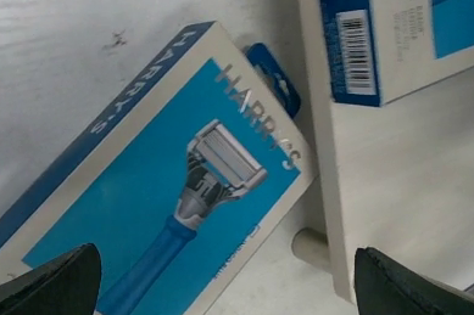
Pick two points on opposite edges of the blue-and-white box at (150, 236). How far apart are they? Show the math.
True size ≈ 11.4 cm
Edge pixels: (64, 153), (215, 298)
Apparent size = √((215 − 64)² + (298 − 153)²) = 209 px
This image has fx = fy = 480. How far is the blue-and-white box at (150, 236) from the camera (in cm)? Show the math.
Distance = focal length × true size / apparent size = 480 × 11.4 / 209 = 26.2 cm
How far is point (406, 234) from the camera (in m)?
0.306
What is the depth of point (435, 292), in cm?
10.3
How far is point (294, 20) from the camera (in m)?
0.301
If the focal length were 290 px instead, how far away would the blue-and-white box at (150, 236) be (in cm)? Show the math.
Distance = focal length × true size / apparent size = 290 × 11.4 / 209 = 15.8 cm
